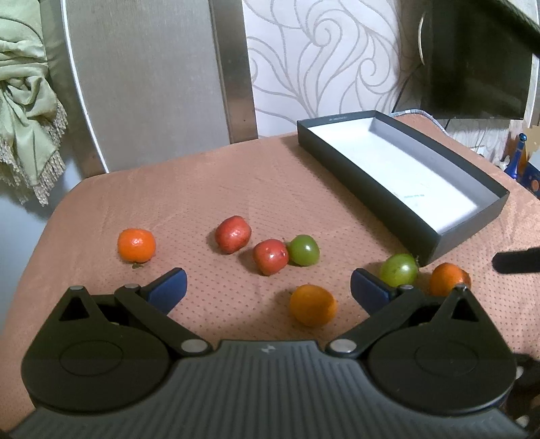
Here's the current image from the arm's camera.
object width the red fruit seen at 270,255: 28 mm.
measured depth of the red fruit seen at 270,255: 205 mm.
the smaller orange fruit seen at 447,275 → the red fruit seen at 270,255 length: 146 mm.
